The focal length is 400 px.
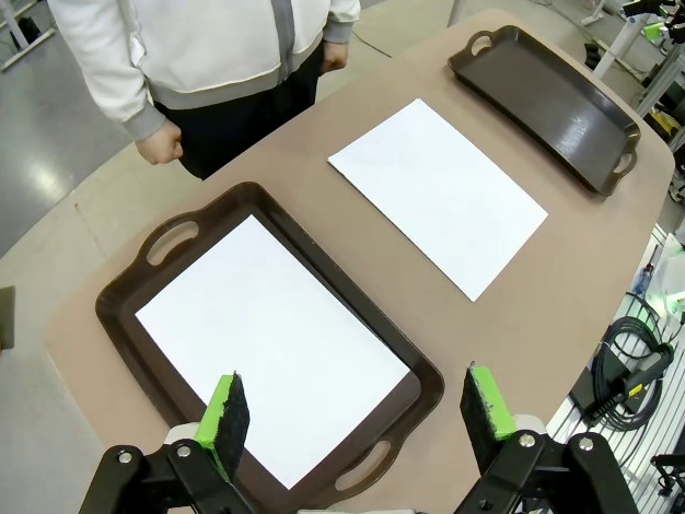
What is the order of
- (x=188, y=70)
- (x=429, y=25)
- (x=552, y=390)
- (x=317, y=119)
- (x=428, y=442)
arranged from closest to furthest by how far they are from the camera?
(x=428, y=442) < (x=552, y=390) < (x=188, y=70) < (x=317, y=119) < (x=429, y=25)

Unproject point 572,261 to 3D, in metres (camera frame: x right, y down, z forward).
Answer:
(0.368, 0.008, 0.556)

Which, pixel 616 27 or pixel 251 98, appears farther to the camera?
pixel 616 27

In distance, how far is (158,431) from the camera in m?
0.429

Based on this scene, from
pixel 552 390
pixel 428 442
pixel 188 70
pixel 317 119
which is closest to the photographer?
pixel 428 442

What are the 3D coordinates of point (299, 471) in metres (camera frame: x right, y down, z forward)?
(-0.051, 0.255, 0.419)

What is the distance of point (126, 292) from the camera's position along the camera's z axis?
0.481 metres

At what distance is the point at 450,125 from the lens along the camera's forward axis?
0.632 m

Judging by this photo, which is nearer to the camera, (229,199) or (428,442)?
(428,442)

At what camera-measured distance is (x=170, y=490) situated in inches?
3.47

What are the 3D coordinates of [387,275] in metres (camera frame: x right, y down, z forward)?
(0.061, 0.024, 0.525)

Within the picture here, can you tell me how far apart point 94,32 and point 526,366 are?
762 mm

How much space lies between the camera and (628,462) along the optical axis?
55.6 centimetres

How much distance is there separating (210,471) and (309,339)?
1.313ft

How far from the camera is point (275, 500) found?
403mm

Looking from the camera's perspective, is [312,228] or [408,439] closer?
[408,439]

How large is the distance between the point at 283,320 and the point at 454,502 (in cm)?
32.3

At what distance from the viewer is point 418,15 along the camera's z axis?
210.6 centimetres

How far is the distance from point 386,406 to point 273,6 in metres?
0.586

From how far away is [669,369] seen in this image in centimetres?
63.4

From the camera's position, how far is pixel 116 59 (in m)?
0.457

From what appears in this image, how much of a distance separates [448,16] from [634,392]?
236.8cm

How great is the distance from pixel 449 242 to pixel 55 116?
2192 mm
